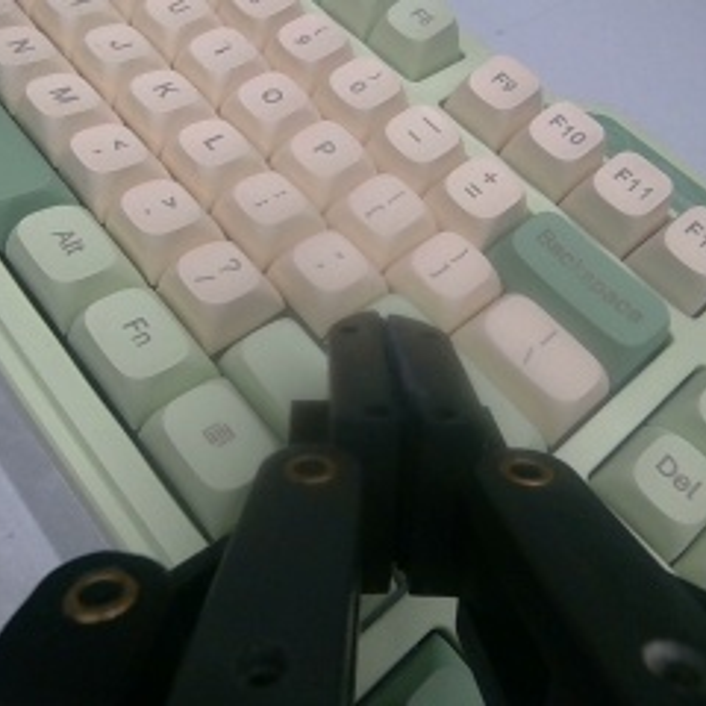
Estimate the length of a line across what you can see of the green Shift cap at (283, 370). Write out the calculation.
Physical size ~ 1.6 cm
Edge pixels: (247, 402), (317, 342)
Size in pixels = sqrt((317 - 247)**2 + (402 - 342)**2) = 92 px
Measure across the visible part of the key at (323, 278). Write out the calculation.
Physical size ~ 1.7 cm
Edge pixels: (290, 301), (361, 254)
Size in pixels = sqrt((361 - 290)**2 + (301 - 254)**2) = 85 px
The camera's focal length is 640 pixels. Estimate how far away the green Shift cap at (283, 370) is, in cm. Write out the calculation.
Depth = focal length * physical size / size in pixels = 640 * 1.6 / 92 = 11.1 cm
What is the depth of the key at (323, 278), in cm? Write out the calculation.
Depth = focal length * physical size / size in pixels = 640 * 1.7 / 85 = 12.8 cm
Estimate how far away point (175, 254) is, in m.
0.119
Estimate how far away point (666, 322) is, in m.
0.120
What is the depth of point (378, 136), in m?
0.140
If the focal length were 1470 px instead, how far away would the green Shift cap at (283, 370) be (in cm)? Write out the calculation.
Depth = focal length * physical size / size in pixels = 1470 * 1.6 / 92 = 25.6 cm
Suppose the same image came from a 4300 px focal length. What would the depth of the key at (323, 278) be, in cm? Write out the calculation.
Depth = focal length * physical size / size in pixels = 4300 * 1.7 / 85 = 86.0 cm
